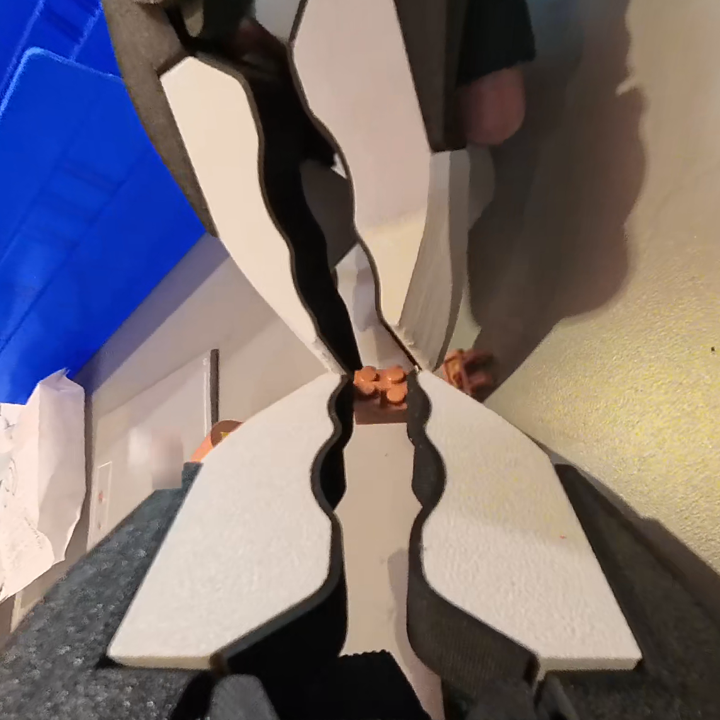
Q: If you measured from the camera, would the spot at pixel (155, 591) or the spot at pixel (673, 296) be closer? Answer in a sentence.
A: Between the spot at pixel (155, 591) and the spot at pixel (673, 296), the lens is nearest to the spot at pixel (155, 591).
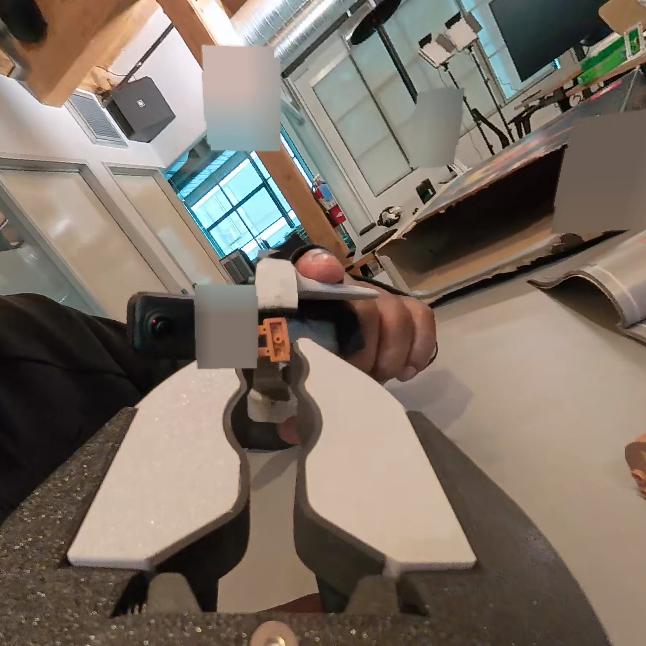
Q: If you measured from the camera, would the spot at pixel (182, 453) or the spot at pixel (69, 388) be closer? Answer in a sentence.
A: Between the spot at pixel (182, 453) and the spot at pixel (69, 388), the lens is nearest to the spot at pixel (182, 453).
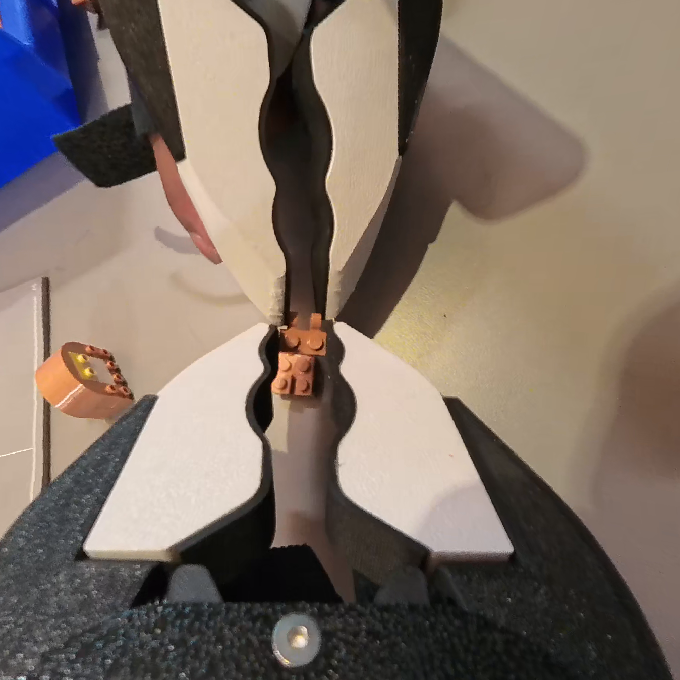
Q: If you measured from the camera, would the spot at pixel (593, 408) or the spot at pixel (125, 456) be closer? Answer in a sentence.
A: Between the spot at pixel (593, 408) and the spot at pixel (125, 456), the lens is nearest to the spot at pixel (125, 456).
